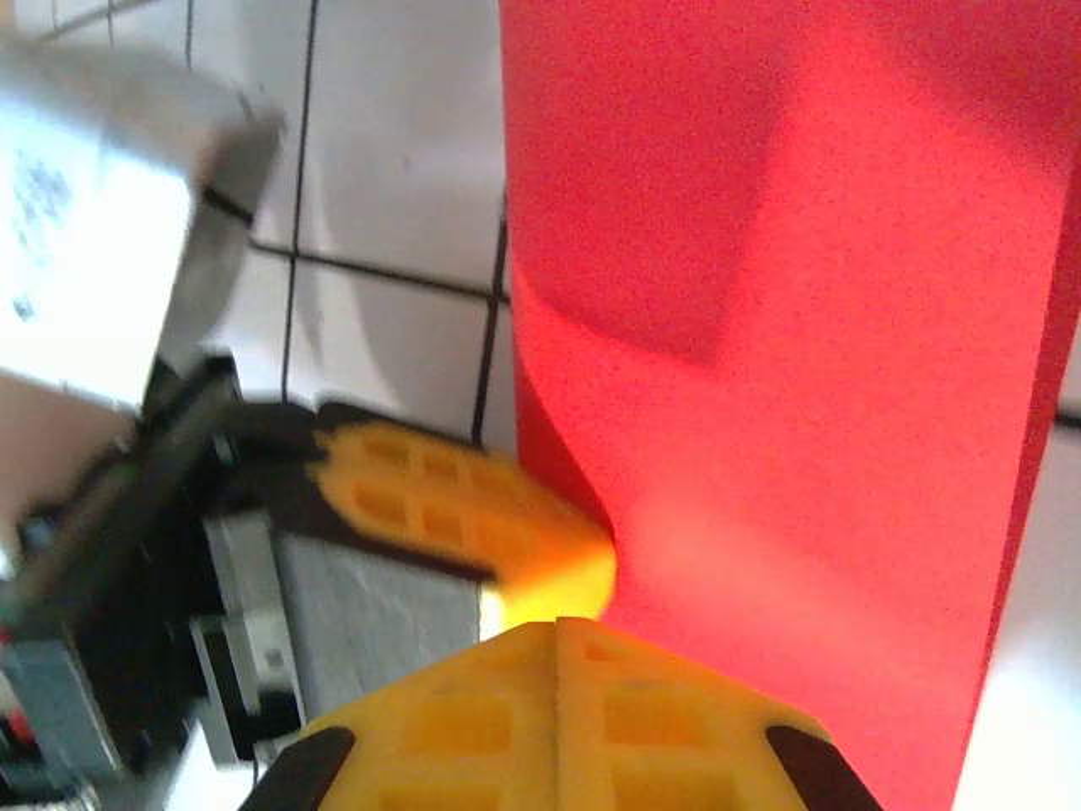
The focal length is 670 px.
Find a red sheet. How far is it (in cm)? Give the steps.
Position in the image: (786, 210)
Edges: (519, 404), (1053, 404)
Size in pixels = 1053 − 519 = 534 px
True size ≈ 10.3 cm
Depth = focal length × true size / size in pixels = 670 × 10.3 / 534 = 12.9 cm
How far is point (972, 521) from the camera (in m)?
0.102
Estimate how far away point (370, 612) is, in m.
0.111
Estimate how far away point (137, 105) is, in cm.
8.0
